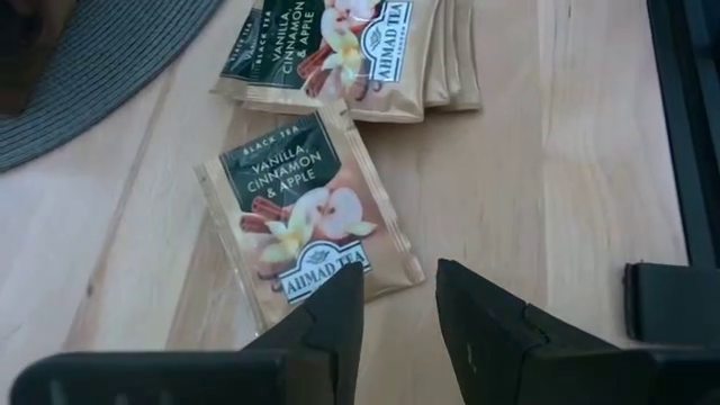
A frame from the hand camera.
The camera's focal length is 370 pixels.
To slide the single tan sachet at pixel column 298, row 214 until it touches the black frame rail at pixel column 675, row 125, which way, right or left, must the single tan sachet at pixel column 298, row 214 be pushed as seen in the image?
right
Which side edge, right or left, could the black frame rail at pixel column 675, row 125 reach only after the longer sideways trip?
left
